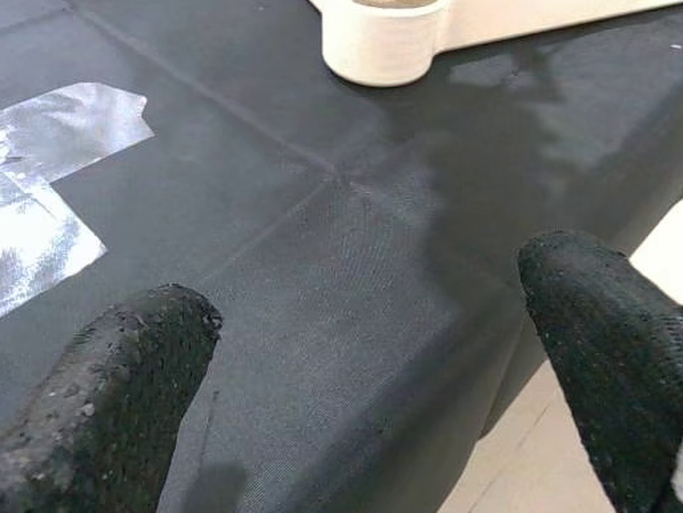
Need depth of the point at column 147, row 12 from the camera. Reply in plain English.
From the viewpoint of this photo, the point at column 147, row 12 is 0.319 m away.

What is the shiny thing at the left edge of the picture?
It is silver tape stuck to the dark fabric.

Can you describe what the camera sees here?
Two black, rough-textured gripper fingers reach in from the bottom corners over a surface covered in dark, creased fabric. Shiny silver tape is stuck to the fabric on the left, and part of a cream-coloured object with a rounded, cup-like end shows at the top. A pale floor is visible at the lower right, past the edge of the covered surface.

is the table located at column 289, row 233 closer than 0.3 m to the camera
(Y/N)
Y.

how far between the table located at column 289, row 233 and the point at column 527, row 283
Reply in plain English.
Straight-line distance, the table located at column 289, row 233 to the point at column 527, row 283: 0.142 m.

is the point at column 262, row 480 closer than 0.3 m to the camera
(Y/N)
Y.

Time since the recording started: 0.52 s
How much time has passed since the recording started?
0.52 s

